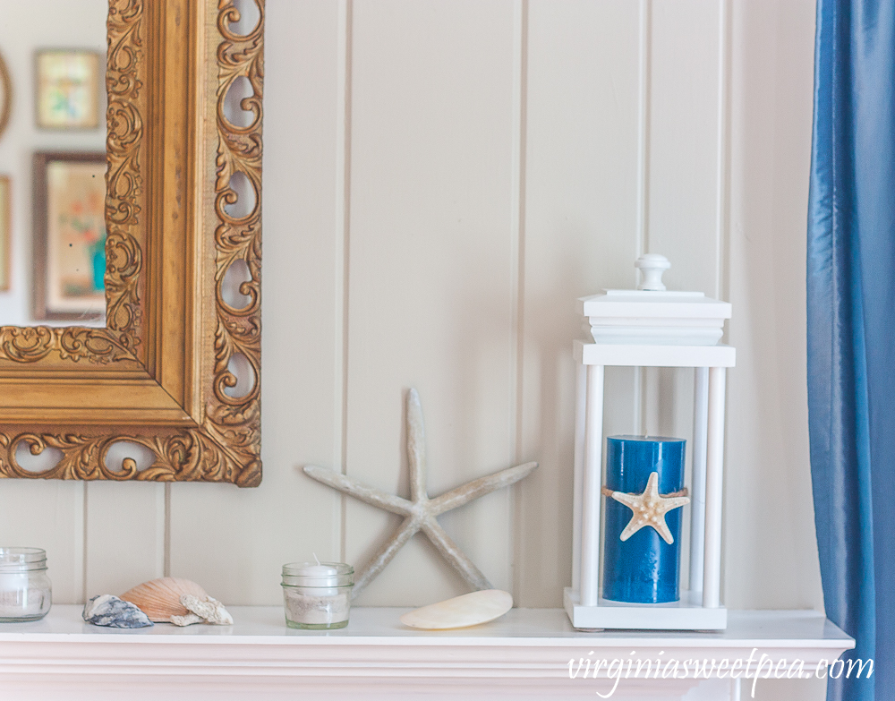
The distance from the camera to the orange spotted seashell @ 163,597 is 117 centimetres.
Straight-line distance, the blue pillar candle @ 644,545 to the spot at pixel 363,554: 28 centimetres.
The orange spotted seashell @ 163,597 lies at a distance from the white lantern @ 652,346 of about 51 centimetres.
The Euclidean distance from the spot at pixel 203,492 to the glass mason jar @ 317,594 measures 17 centimetres.
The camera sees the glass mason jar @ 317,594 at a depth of 114 centimetres.
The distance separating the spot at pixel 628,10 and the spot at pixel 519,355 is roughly 36 centimetres.
